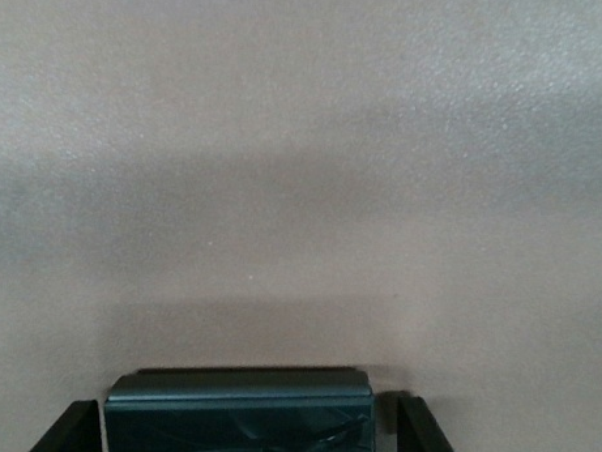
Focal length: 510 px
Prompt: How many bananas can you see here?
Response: There are no bananas in view.

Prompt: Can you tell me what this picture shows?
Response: A plain greyish-beige surface with soft shadows and a faint sheen fills most of the view, with a glossy dark block between two black slanted parts at the bottom edge.

Prompt: The spot at (106, 369) from the spot at (238, 444), distance? Tell me briefly.
Response: Somewhere around 4.5 cm.

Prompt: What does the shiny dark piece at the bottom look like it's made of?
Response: Smooth plastic or glass, it seems

